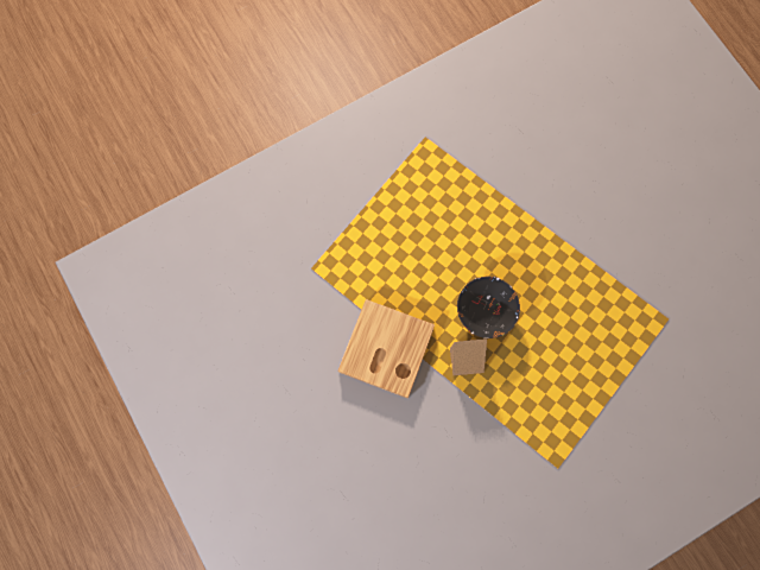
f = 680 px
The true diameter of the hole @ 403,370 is 2.4 cm.
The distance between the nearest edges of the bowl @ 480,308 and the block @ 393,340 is 4.0 cm.
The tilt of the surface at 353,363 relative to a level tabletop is 0 degrees.
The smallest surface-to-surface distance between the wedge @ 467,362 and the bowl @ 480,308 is 0.6 cm.
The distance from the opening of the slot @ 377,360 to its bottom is 1.1 cm.
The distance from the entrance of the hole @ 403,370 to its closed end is 1.4 cm.
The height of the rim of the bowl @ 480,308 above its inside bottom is 3.4 cm.
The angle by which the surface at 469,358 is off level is 59 degrees.
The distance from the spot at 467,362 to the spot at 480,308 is 9.4 cm.
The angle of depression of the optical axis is 77 degrees.
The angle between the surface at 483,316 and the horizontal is 0 degrees.
